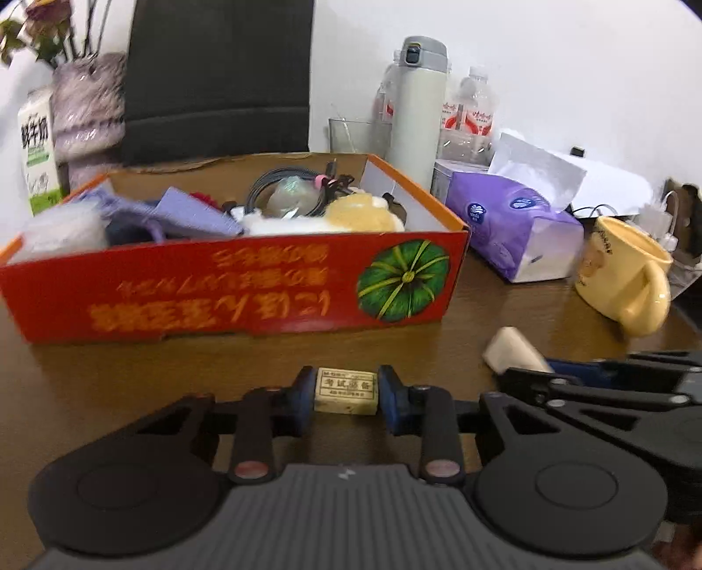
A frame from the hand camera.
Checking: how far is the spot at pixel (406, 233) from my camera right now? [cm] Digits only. 17.2
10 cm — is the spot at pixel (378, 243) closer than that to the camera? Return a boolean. False
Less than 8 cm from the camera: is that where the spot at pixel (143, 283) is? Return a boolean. False
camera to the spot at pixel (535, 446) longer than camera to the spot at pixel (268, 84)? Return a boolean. False
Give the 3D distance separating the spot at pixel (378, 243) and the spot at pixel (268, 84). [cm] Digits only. 29.1
